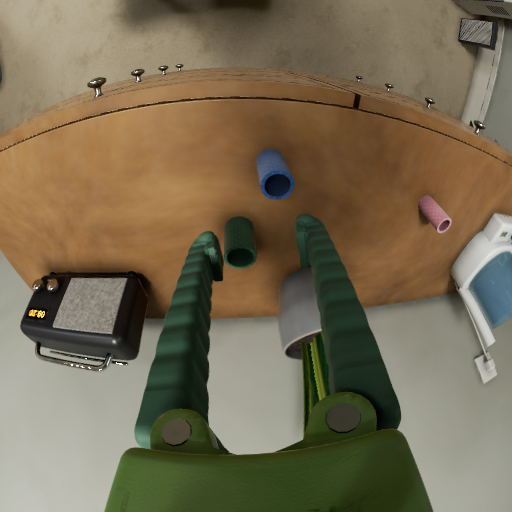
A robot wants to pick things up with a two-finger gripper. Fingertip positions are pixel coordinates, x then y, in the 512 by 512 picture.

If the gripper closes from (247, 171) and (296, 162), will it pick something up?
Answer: Yes

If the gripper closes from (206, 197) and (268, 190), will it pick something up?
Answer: No

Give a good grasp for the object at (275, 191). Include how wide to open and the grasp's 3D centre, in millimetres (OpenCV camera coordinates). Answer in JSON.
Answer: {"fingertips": [[249, 180], [297, 166]], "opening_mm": 57, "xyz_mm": [20, -94, 261]}

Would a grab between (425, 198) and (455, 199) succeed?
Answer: No

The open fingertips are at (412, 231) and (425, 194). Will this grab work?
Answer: No

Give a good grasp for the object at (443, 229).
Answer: [[423, 224], [444, 202]]

